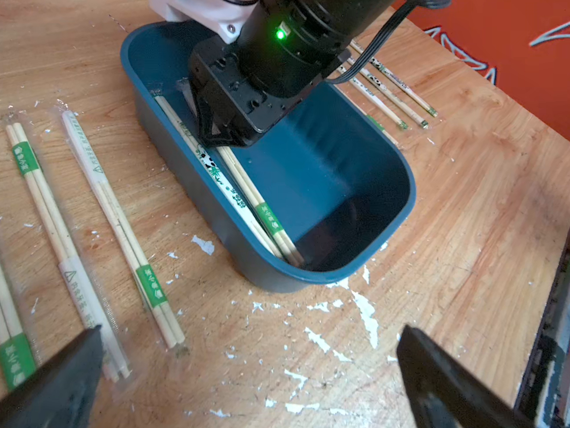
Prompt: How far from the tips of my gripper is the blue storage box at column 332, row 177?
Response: The distance from the fingertips to the blue storage box is 8.9in.

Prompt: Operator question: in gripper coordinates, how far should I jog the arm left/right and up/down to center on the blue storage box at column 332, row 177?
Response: Aligning the claw with the blue storage box at column 332, row 177 in the end effector's frame takes 3.4in right and 1.9in down.

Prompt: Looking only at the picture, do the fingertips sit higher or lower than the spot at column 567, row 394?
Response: In the picture, the fingertips appear higher than the spot at column 567, row 394.

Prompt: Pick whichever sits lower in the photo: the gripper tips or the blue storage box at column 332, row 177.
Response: In the photo, the gripper tips appear lower than the blue storage box at column 332, row 177.

